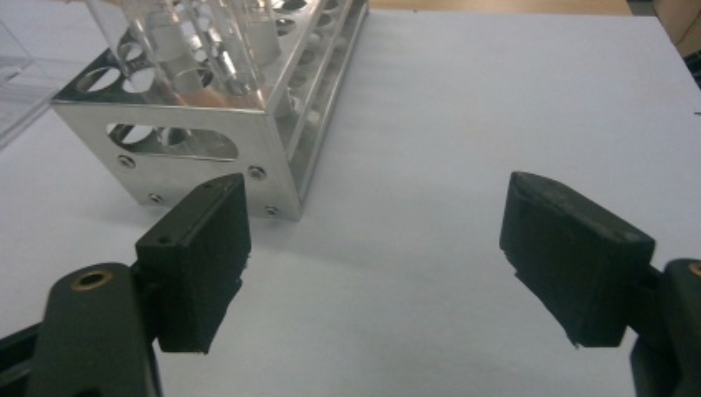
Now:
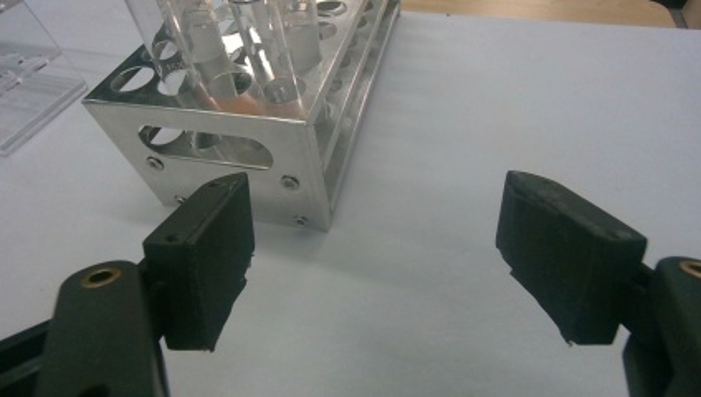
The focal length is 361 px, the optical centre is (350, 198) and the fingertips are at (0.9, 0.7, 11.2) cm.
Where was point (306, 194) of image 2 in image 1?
[273, 184]
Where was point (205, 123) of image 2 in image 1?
[170, 117]
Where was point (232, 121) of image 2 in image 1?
[195, 114]
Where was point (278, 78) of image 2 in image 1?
[239, 72]
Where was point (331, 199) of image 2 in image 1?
[300, 188]
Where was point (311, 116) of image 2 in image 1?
[270, 106]
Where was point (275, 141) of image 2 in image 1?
[238, 132]
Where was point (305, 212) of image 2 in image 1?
[274, 202]
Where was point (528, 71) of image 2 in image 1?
[493, 62]
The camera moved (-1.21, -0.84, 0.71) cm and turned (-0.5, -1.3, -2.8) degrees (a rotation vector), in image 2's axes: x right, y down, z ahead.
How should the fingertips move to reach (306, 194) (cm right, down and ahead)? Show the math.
Match in image 1: (273, 184)
Lens distortion: small
With the camera's turn undone = (273, 184) rotated by (0.5, 1.3, 2.8) degrees = (282, 177)
Shift in x = 282 - 306 = -24 px
Pixels from centre = 282 - 350 = -68 px
Depth = (focal length * move right - pixels from centre * move ahead) / shift = (361 * (-1.21) - (-68) * 0.71) / (-24) = (-436.81 - (-48.28)) / (-24) = -388.53 / (-24) = 16.2 cm
Right of the camera = (x - centre x) * depth / focal length = (306 - 350) * 16.2 / 361 = -2.0 cm
Down from the camera = (y - centre y) * depth / focal length = (194 - 198) * 16.2 / 361 = -0.2 cm
Offset = (right, down, depth) - fingertips = (-2.0, -0.2, 16.2) - (0.9, 0.7, 11.2) = (-2.9, -0.9, 5.0) cm
Between the fingers? no
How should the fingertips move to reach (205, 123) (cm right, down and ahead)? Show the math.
Match in image 1: (170, 117)
Lens distortion: small
With the camera's turn undone = (170, 117) rotated by (0.5, 1.3, 2.8) degrees = (184, 106)
Shift in x = 184 - 205 = -21 px
Pixels from centre = 184 - 350 = -166 px
Depth = (focal length * move right - pixels from centre * move ahead) / shift = (361 * (-1.21) - (-166) * 0.71) / (-21) = (-436.81 - (-117.86)) / (-21) = -318.95 / (-21) = 15.2 cm
Right of the camera = (x - centre x) * depth / focal length = (205 - 350) * 15.2 / 361 = -6.1 cm
Down from the camera = (y - centre y) * depth / focal length = (123 - 198) * 15.2 / 361 = -3.2 cm
Offset = (right, down, depth) - fingertips = (-6.1, -3.2, 15.2) - (0.9, 0.7, 11.2) = (-7.0, -3.9, 4.0) cm
Between the fingers? no
